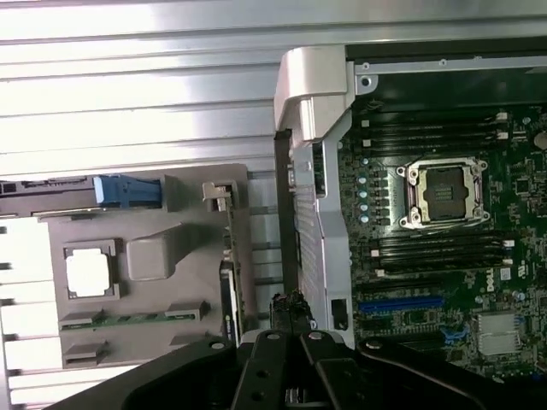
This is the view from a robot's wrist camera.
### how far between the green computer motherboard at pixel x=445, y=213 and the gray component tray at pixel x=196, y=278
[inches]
I get 11.1 inches.

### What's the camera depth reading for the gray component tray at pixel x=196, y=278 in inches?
14.5 inches or so.

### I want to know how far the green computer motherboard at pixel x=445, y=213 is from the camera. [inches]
It's 14.3 inches away.

